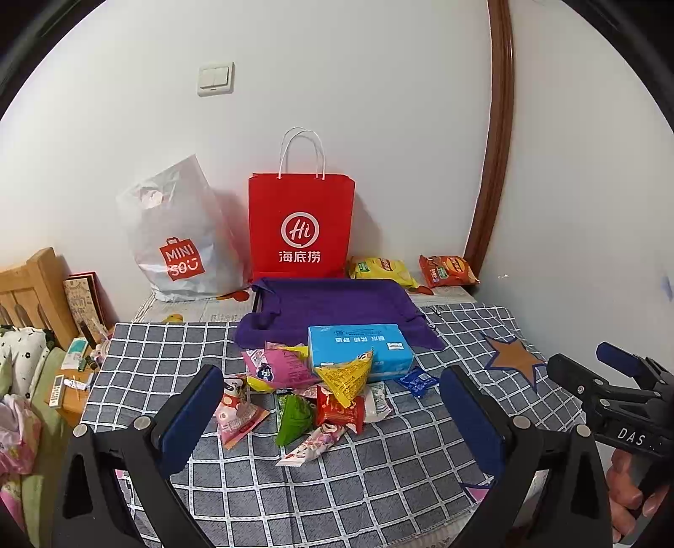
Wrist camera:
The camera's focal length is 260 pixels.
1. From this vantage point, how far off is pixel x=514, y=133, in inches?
20.6
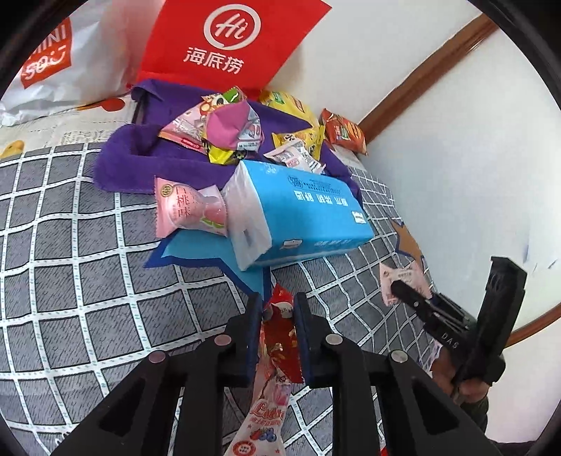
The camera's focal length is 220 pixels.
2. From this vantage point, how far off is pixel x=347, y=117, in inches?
23.5
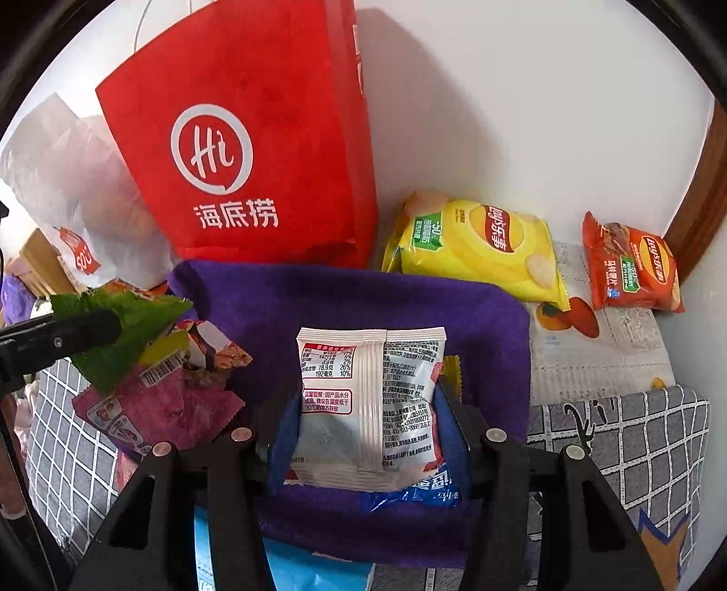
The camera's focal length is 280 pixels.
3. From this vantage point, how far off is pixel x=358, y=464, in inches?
3.7
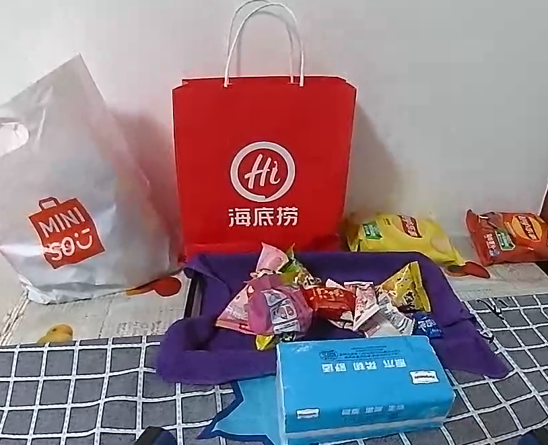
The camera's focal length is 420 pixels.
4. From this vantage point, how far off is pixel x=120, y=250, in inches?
21.0
